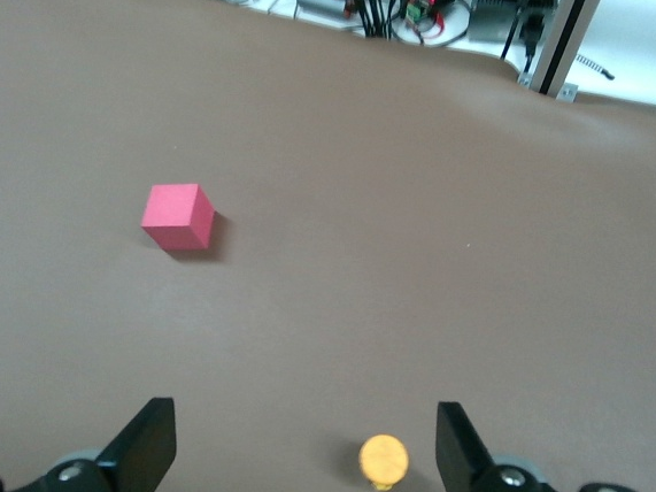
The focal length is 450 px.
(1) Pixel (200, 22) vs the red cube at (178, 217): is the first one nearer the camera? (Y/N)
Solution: N
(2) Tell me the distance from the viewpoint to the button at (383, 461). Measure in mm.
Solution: Roughly 354 millimeters
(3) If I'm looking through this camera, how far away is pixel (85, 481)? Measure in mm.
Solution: Roughly 100 millimeters
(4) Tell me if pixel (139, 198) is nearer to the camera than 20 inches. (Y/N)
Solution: N
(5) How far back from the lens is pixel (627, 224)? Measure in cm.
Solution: Roughly 50.6 centimeters
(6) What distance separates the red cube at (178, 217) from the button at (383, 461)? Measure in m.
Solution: Roughly 0.340 meters
